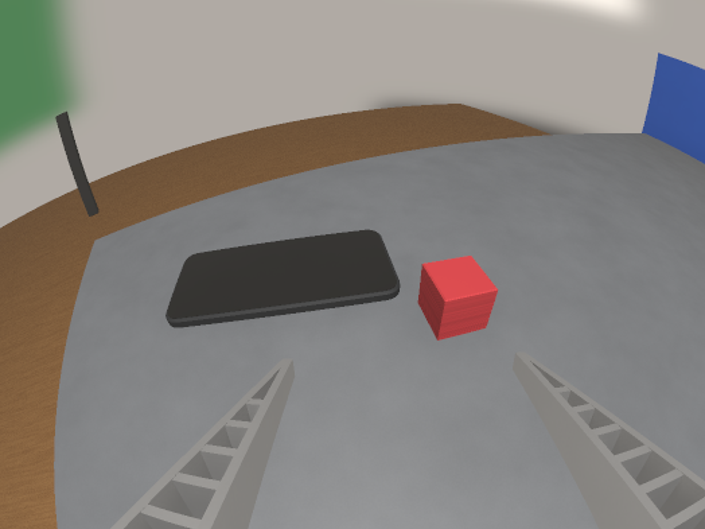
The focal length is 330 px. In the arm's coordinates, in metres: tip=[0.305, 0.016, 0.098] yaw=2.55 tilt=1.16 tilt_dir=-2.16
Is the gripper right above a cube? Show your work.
Cube: at (455, 296)
Spot straight below the gripper: (398, 431)
Gap right in the image ≈ 0.031 m
Gap up in the image ≈ 0.058 m
Image right, in the arm's axes = (cos(yaw), sin(yaw)) = (cos(2.55), sin(2.55)) = (-0.830, 0.558)
Image up, in the arm's axes = (-sin(yaw), cos(yaw)) = (-0.558, -0.830)
Move = gap right × image right + gap up × image up = 0.031 × (-0.830, 0.558) + 0.058 × (-0.558, -0.830) = (-0.058, -0.031) m
Goal = tip + move = (0.305, 0.016) + (-0.058, -0.031) = (0.247, -0.015) m
Distance to move = √((-0.058)² + (-0.031)²) = 0.066 m
Lined up (within 0.02 m)? 0.066 ≥ 0.02, so no
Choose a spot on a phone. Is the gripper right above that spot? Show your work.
Phone: at (283, 279)
Spot straight below the gripper: (398, 431)
Gap right in the image ≈ -0.072 m
Gap up in the image ≈ 0.101 m
Image right, in the arm's axes = (cos(yaw), sin(yaw)) = (cos(2.55), sin(2.55)) = (-0.830, 0.558)
Image up, in the arm's axes = (-sin(yaw), cos(yaw)) = (-0.558, -0.830)
Move = gap right × image right + gap up × image up = -0.072 × (-0.830, 0.558) + 0.101 × (-0.558, -0.830) = (0.003, -0.124) m
Goal = tip + move = (0.305, 0.016) + (0.003, -0.124) = (0.308, -0.108) m
Distance to move = √(0.003² + (-0.124)²) = 0.124 m
Lined up (within 0.02 m)? 0.124 ≥ 0.02, so no
